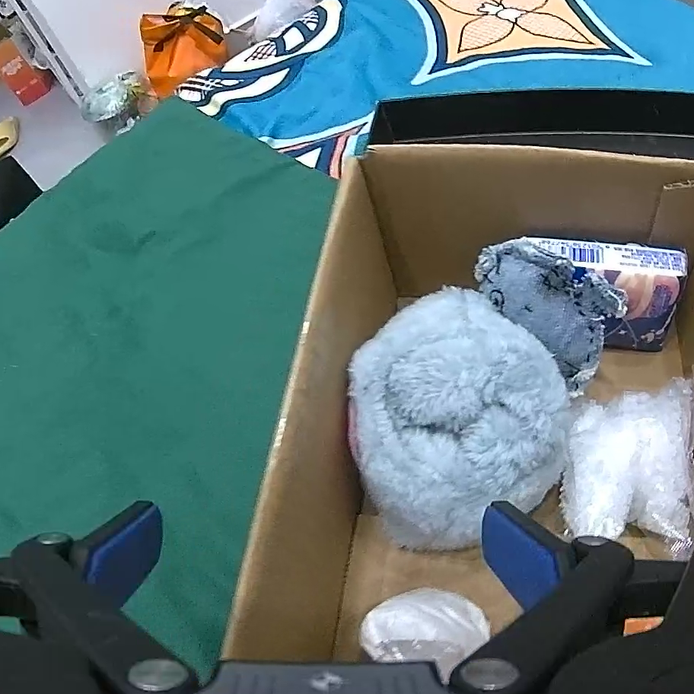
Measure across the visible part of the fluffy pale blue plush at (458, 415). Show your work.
Actual size: about 7.1 cm
Opposite edges: (357, 467), (558, 365)
Size in pixels = sqrt((558 - 357)^2 + (467 - 365)^2) = 225 px
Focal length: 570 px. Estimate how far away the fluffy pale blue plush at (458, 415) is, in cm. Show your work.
Distance from the camera = focal length * actual size / size in pixels = 570 * 7.1 / 225 = 18.0 cm
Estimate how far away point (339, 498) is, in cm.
19.6
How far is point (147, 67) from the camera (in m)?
1.072
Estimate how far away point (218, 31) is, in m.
1.038
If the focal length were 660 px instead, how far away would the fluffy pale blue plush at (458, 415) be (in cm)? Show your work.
Distance from the camera = focal length * actual size / size in pixels = 660 * 7.1 / 225 = 20.8 cm
